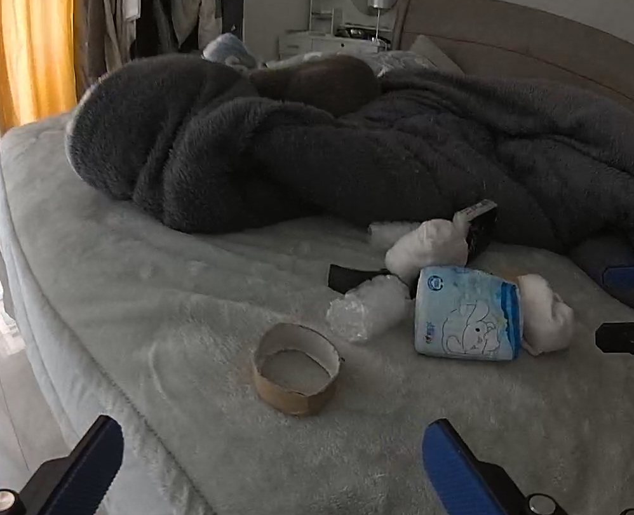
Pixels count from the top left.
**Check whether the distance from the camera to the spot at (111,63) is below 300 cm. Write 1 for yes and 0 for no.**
1

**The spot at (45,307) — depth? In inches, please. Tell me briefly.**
Along the camera's viewing axis, the spot at (45,307) is 10.6 in out.

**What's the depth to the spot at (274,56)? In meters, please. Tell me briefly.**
Relative to the camera, the spot at (274,56) sits at a depth of 2.342 m.

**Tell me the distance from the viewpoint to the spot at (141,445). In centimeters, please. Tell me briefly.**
The spot at (141,445) lies at roughly 17.3 cm from the camera.

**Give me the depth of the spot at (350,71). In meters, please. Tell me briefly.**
The camera is separated from the spot at (350,71) by 0.526 m.

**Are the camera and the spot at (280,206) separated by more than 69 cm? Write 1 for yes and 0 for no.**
0

